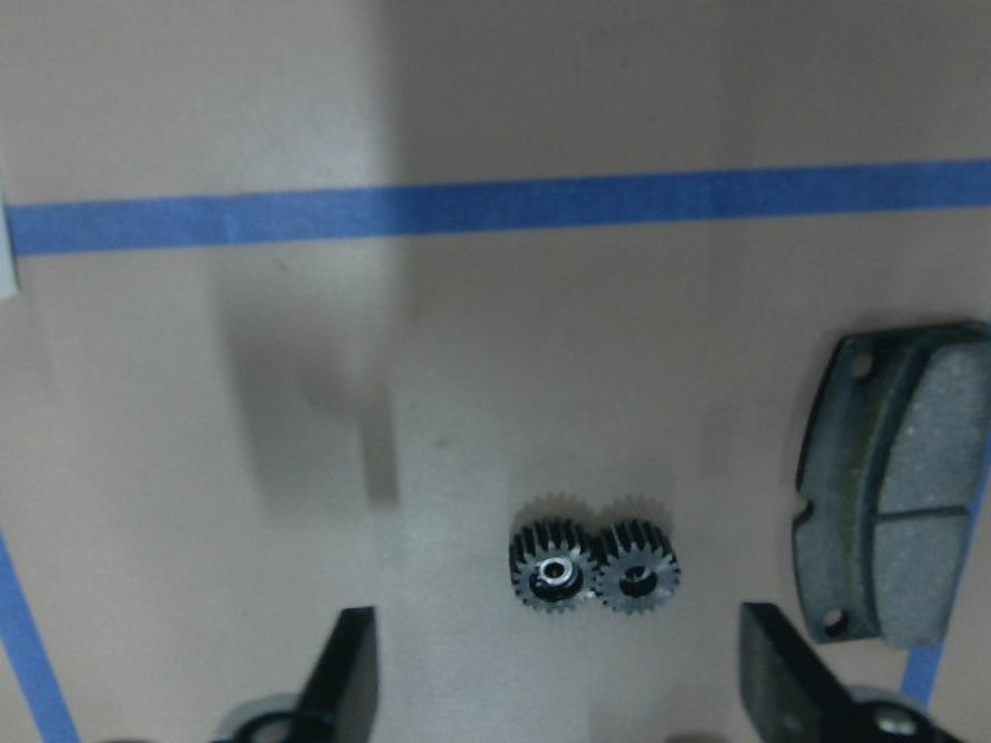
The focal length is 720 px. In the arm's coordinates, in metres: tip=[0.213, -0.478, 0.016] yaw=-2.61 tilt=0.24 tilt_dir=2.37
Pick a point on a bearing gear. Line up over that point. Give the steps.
Bearing gear: at (553, 590)
Where the gripper would land: (546, 584)
Error right in the image: about 0.002 m
Error up in the image: about -0.002 m
Image right, in the arm's axes = (cos(yaw), sin(yaw)) = (cos(-2.61), sin(-2.61)) = (-0.862, -0.507)
Image up, in the arm's axes = (-sin(yaw), cos(yaw)) = (0.507, -0.862)
Move = error right * image right + error up * image up = 0.002 * (-0.862, -0.507) + (-0.002) * (0.507, -0.862) = (-0.003, 0.001) m
New position = tip + move = (0.213, -0.478) + (-0.003, 0.001) = (0.210, -0.477) m
Length of the move = sqrt((-0.003)^2 + 0.001^2) = 0.003 m
Already lined up (within 0.02 m)? 0.003 < 0.02, so yes
